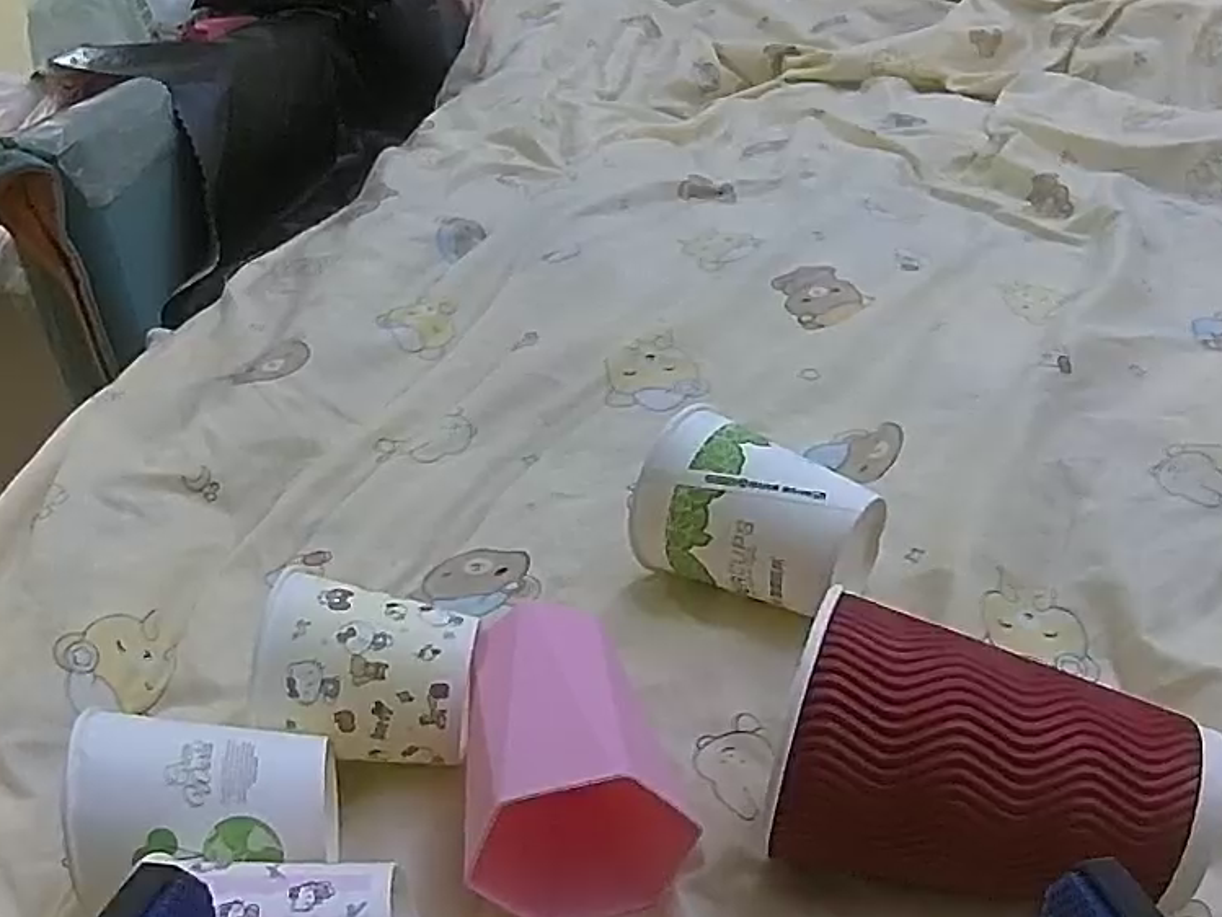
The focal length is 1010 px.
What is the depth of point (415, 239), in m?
0.674
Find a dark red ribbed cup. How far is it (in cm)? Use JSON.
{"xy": [996, 751], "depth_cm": 25.8}
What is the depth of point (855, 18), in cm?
115.9
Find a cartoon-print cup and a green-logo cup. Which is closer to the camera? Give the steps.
Cartoon-print cup: at (367, 669), depth ≈ 32.4 cm
Green-logo cup: at (759, 514), depth ≈ 36.9 cm
Comparison: 32.4 < 36.9
Closer to the camera: cartoon-print cup
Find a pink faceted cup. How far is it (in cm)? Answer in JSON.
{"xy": [571, 792], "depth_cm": 26.8}
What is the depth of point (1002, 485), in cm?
41.7
